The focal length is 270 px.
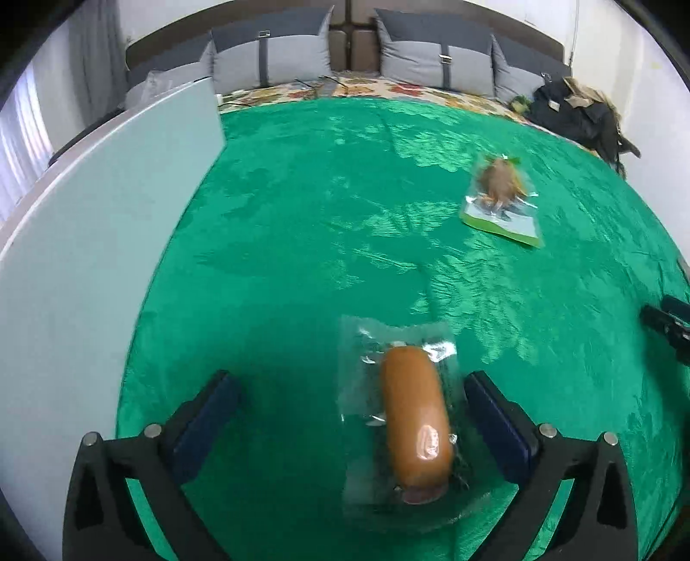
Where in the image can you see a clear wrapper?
(414, 425)

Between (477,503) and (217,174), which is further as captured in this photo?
(217,174)

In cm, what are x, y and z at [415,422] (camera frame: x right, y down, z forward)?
(2.3, 4.4, 8.3)

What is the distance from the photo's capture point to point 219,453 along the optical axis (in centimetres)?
9.3

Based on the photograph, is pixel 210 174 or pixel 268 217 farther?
pixel 210 174

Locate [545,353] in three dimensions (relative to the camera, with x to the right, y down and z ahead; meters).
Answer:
(0.112, 0.032, 0.118)

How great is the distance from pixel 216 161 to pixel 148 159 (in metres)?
0.13

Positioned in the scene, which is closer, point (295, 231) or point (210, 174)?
point (295, 231)

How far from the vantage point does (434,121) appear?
1.059ft

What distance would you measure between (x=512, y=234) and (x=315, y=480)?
201 millimetres

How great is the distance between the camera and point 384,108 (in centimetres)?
35.5

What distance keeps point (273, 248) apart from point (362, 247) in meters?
0.06

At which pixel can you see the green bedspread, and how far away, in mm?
(328, 207), 186 mm

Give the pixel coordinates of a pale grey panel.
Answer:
(86, 242)

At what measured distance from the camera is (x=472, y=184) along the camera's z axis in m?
0.21

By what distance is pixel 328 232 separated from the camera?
170 millimetres

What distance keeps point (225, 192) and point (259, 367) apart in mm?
168

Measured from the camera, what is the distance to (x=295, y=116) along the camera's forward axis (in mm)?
329

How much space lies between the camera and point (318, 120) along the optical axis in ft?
1.02

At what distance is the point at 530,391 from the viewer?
0.351 ft
